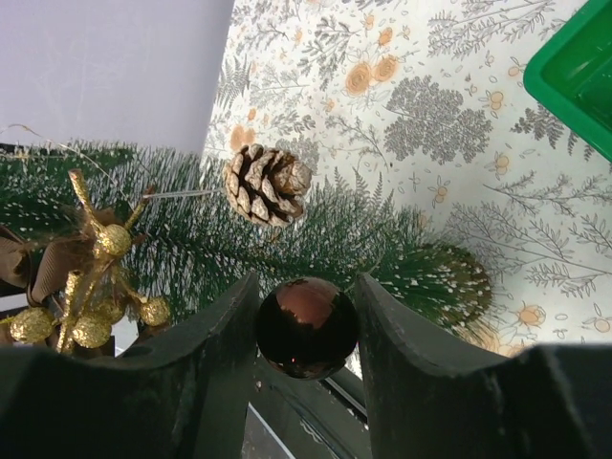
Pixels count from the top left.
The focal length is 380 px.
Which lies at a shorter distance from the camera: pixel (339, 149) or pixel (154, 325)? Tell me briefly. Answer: Pixel (154, 325) is closest.
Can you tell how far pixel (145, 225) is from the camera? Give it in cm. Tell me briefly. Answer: About 19.8 cm.
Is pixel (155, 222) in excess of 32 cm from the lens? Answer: No.
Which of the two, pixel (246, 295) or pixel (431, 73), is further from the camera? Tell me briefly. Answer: Looks like pixel (431, 73).
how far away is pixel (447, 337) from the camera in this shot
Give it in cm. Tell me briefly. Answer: The depth is 8.2 cm.
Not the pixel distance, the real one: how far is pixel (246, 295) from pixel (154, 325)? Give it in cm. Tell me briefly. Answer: Somewhere around 7.9 cm.
